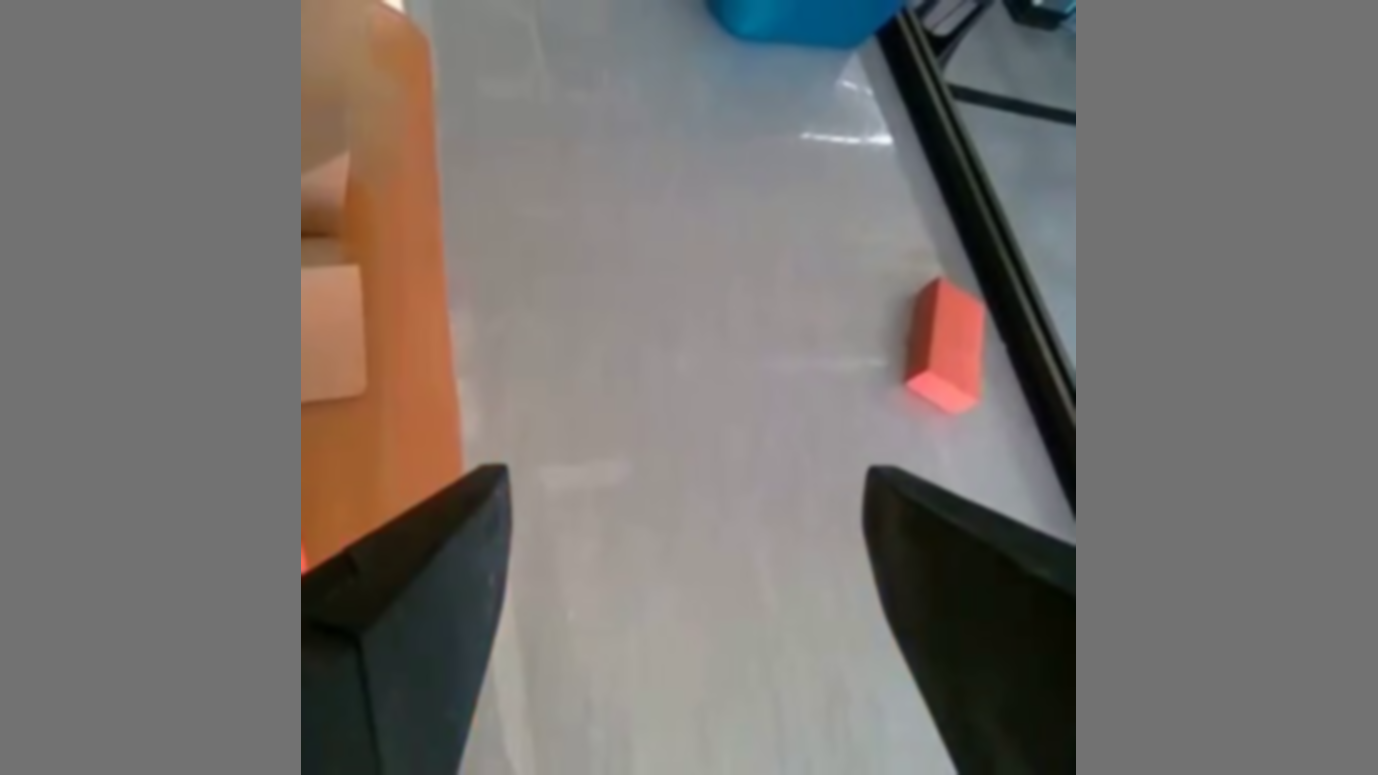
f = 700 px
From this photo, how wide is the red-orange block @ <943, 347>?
3.6 cm
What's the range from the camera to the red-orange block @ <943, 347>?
32.2 cm
